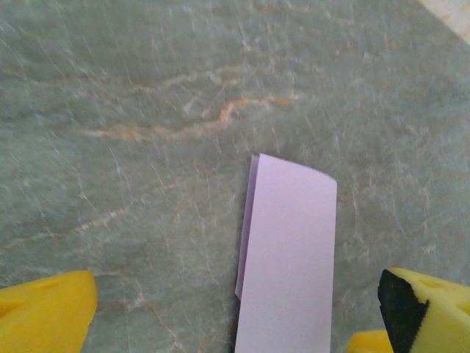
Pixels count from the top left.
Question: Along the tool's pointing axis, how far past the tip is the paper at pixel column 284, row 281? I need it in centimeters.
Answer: 10.0

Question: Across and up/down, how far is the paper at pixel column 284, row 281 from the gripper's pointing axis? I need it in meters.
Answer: 0.039 right / 0.100 down

